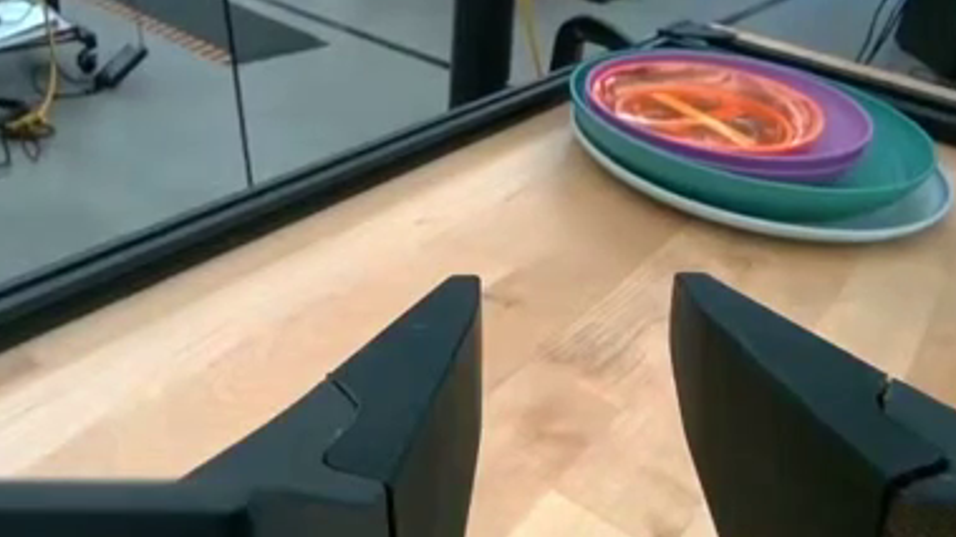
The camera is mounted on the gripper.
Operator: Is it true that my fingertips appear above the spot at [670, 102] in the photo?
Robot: no
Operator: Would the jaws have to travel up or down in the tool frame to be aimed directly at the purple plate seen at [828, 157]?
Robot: down
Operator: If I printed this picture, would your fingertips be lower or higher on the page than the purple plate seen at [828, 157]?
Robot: lower
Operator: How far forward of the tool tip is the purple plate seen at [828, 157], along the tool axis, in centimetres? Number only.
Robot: 37.7
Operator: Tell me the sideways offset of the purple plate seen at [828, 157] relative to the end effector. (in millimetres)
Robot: 192 right
